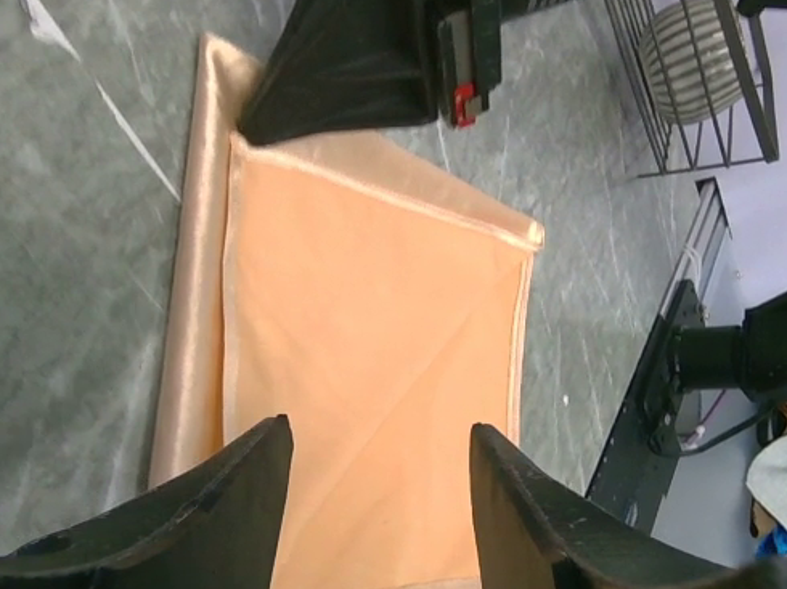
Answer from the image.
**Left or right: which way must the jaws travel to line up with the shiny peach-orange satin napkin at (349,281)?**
left

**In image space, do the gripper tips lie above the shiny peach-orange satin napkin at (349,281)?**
no

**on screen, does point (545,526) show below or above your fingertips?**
below

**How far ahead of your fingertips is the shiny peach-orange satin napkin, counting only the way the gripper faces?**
about 146 mm

